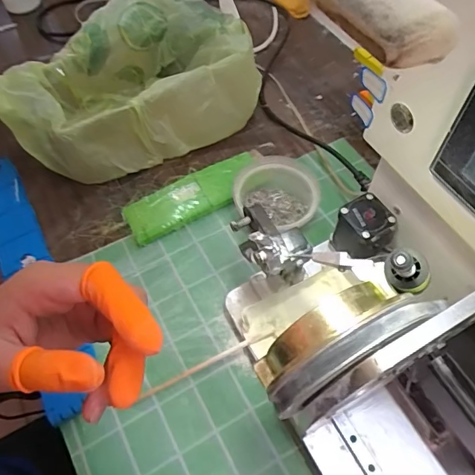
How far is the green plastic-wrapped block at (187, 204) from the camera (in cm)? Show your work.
Edge pixels: (125, 220), (253, 158)
Physical size ≈ 18.0 cm
Size in the image = √((253 - 125)² + (220 - 158)²) = 142 px
Focal length ≈ 440 px
Distance from the camera = focal length · physical size / size in the image = 440 · 18.0 / 142 = 55.8 cm
